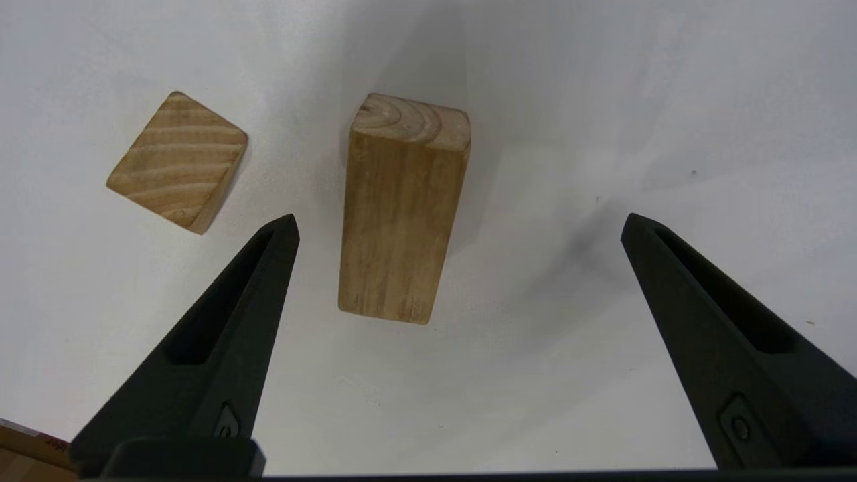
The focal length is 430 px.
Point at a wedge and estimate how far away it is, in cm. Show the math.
Location: (177, 161)
Opposite edges: (152, 212), (213, 112)
Apparent size = sqrt((213 - 152)^2 + (212 - 112)^2) = 117 px
Real size: about 3.5 cm
Distance from the camera = focal length * real size / apparent size = 430 * 3.5 / 117 = 12.9 cm
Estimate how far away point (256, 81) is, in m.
0.13
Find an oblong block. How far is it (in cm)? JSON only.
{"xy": [402, 213], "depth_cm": 11.3}
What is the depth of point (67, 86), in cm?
13.1
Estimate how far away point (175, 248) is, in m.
0.17
